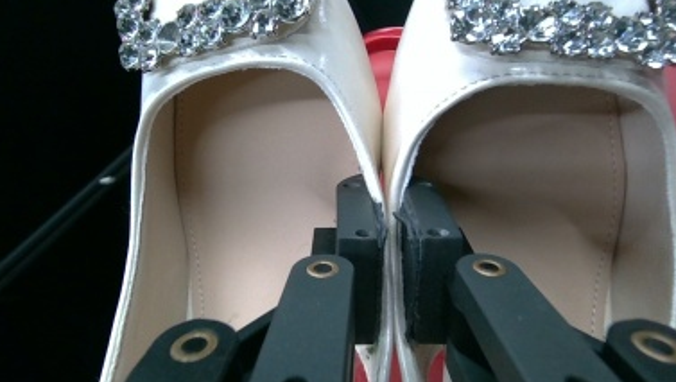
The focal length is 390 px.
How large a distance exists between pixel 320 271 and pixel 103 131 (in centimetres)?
104.5

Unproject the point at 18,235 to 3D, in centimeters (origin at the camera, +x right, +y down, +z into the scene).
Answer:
(-64.9, 9.1, 81.1)

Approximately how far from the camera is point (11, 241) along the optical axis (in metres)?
0.802

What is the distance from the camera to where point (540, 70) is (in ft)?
0.287

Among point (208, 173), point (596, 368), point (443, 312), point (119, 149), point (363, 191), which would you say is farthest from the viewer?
point (119, 149)

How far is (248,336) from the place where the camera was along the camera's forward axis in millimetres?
66

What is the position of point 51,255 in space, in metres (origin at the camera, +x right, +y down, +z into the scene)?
(-0.609, 0.137, 0.845)

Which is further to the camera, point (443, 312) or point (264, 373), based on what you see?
point (443, 312)

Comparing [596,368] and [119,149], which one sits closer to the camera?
[596,368]

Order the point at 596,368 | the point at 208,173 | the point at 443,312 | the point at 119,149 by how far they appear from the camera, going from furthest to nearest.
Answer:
the point at 119,149 > the point at 208,173 > the point at 443,312 > the point at 596,368

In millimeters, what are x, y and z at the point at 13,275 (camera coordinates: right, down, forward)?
(-648, 168, 798)

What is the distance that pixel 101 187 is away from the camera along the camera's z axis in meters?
0.922

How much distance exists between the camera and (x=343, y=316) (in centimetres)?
6.1

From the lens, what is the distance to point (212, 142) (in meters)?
0.158

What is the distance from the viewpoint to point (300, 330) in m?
0.058

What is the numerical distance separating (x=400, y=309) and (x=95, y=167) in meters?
1.042

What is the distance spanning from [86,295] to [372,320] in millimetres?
1033

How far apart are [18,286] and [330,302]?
0.990 m

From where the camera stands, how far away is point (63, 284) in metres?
0.867

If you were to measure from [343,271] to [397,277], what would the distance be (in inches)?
0.83

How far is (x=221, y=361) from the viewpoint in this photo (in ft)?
0.179

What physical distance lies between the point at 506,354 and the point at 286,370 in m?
0.030

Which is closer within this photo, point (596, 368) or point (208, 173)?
point (596, 368)
